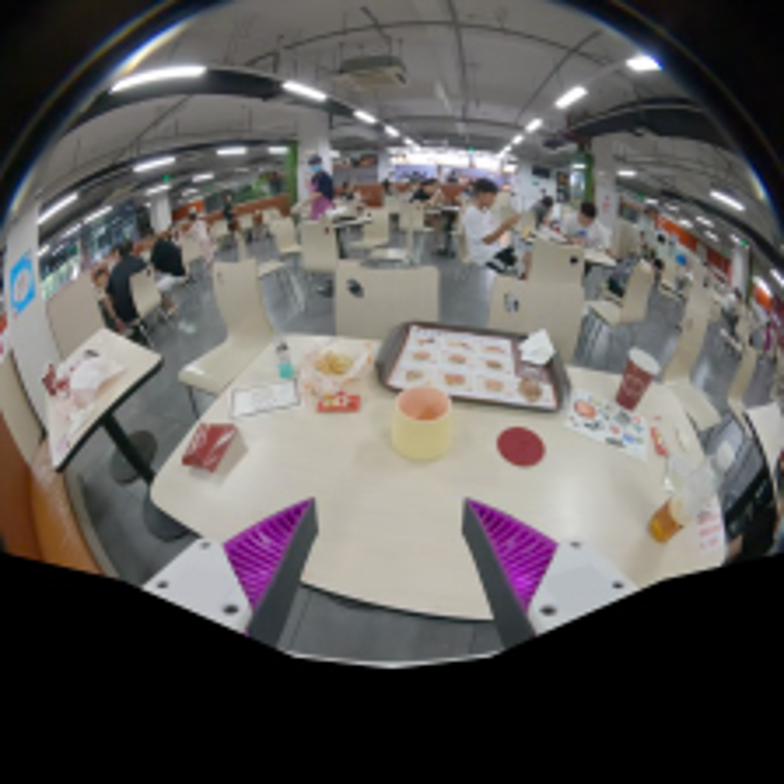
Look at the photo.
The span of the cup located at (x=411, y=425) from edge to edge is 8.4 cm.
